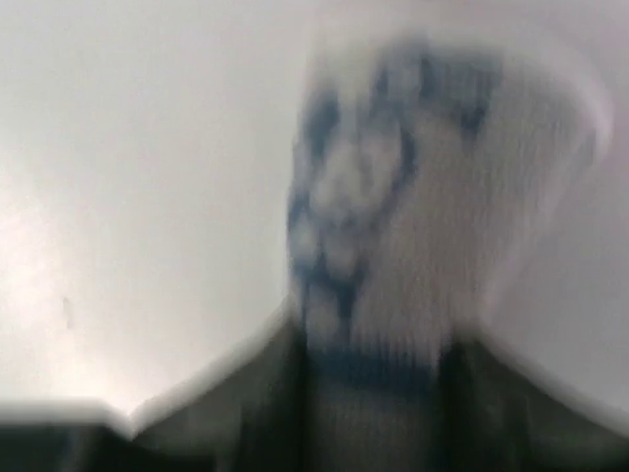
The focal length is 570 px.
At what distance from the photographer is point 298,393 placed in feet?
0.27

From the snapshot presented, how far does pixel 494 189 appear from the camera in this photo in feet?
0.32

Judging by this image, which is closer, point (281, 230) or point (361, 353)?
point (361, 353)

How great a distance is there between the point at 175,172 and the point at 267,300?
0.04 meters

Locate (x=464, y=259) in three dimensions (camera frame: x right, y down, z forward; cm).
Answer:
(2.6, 0.4, 9.7)

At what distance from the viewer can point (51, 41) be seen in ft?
0.45

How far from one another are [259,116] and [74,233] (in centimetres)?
5.3

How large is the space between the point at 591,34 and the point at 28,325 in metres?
0.17

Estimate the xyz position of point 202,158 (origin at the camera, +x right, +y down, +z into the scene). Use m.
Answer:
(-0.027, -0.019, 0.144)

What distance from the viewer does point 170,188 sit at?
14.4 centimetres

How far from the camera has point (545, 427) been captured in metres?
0.06

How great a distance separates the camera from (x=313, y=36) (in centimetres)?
14.2

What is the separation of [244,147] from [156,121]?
0.02 m

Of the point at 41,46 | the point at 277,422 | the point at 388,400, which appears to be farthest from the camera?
the point at 41,46

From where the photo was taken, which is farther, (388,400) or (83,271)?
(83,271)

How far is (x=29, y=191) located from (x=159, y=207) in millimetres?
29

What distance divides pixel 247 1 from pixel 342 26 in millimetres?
24

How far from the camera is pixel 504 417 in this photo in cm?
6.8

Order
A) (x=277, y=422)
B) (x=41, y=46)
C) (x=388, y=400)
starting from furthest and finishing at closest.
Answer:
(x=41, y=46)
(x=388, y=400)
(x=277, y=422)

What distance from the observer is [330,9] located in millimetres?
142

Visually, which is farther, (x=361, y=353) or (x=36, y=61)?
(x=36, y=61)

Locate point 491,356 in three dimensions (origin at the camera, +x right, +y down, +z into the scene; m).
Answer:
(0.031, 0.021, 0.096)

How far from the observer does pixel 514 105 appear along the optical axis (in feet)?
0.31
